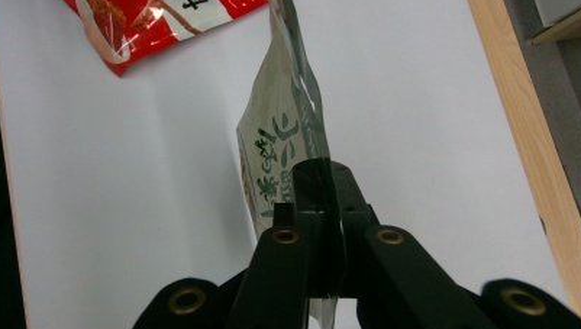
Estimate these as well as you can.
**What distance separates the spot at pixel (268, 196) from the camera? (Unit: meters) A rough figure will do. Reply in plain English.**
Seen from the camera, the spot at pixel (268, 196) lies at a depth of 0.17 m.

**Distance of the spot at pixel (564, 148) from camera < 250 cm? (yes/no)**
yes

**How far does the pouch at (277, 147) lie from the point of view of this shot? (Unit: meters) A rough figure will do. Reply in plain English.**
Looking through the camera, the pouch at (277, 147) is about 0.14 m away.

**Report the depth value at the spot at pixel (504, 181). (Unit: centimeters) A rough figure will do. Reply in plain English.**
In camera coordinates, the spot at pixel (504, 181) has a depth of 35 cm.

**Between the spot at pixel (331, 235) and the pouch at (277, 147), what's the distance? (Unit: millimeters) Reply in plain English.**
A straight line from the spot at pixel (331, 235) to the pouch at (277, 147) would be 69 mm long.

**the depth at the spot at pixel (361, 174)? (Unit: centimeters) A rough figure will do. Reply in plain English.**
From the lens, the spot at pixel (361, 174) is about 31 cm away.

